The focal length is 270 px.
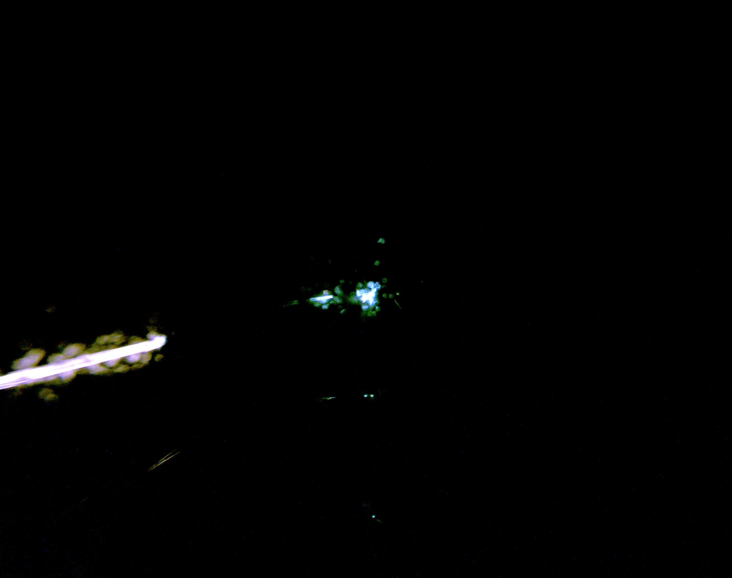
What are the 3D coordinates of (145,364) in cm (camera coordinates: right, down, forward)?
(-348, 117, 422)

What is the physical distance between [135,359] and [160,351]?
332mm

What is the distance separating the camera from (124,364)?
13.7 feet

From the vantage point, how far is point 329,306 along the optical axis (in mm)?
33797

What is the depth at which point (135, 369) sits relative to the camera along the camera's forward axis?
4.25 m

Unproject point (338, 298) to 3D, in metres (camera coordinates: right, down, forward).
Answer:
(-4.03, 1.33, 34.01)

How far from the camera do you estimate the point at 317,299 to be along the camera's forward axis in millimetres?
33566

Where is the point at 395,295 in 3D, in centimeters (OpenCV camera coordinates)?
(391, 124, 4317)

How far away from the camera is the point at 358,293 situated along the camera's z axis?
6179cm

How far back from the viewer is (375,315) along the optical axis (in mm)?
15885

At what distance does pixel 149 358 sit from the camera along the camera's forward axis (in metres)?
4.25

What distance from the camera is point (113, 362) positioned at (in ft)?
13.6

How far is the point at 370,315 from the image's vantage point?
616 inches

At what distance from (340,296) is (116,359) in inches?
1177
